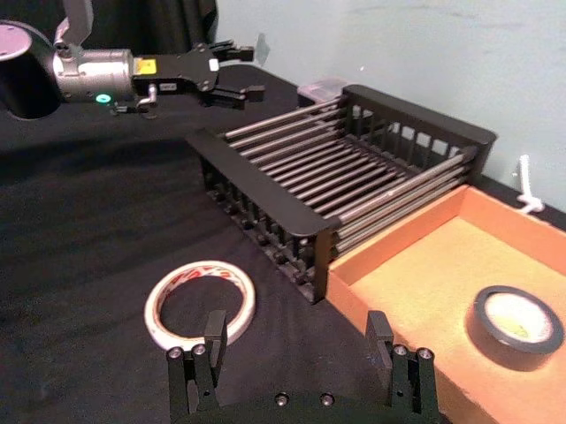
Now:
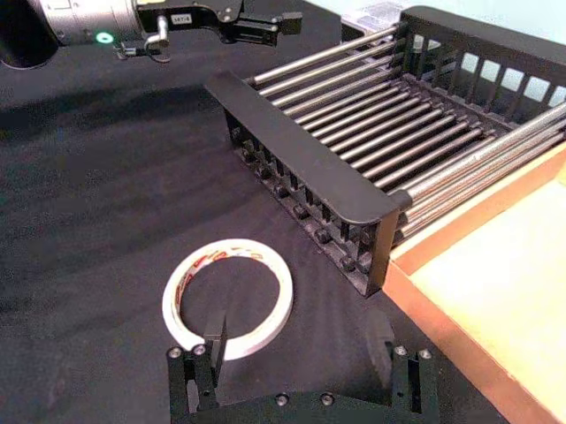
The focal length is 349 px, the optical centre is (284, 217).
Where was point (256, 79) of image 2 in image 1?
[227, 134]
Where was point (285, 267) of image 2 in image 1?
[248, 283]
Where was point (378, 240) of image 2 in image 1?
[317, 252]
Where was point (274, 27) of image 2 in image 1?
[242, 96]
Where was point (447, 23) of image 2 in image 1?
[377, 98]
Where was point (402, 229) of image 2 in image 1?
[337, 245]
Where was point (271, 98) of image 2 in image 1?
[239, 150]
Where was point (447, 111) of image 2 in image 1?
[380, 164]
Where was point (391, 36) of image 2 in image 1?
[336, 105]
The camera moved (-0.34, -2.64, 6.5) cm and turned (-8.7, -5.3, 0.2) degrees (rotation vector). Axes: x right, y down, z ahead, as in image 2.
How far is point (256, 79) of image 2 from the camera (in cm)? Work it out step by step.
Same point in image 1: (227, 134)
Lens distortion: small
Corrected for the turn = (227, 134) rotated by (8.7, 5.3, -0.2) degrees = (257, 77)
Disparity in y = 77 - 79 = -2 px, too small to triangulate
Depth ≈ 32.6 cm
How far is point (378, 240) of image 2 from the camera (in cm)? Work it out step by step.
Same point in image 1: (317, 252)
Lens distortion: small
Corrected for the turn = (317, 252) rotated by (8.7, 5.3, -0.2) degrees = (350, 199)
Disparity in y = 199 - 240 = -41 px
Pixels from centre = 199 - 217 = -18 px
Depth = (focal length * move down - pixels from centre * move ahead) / disparity = (349 * (-2.64) - (-18) * 6.5) / (-41) = (-921.36 - (-117)) / (-41) = -804.36 / (-41) = 19.6 cm
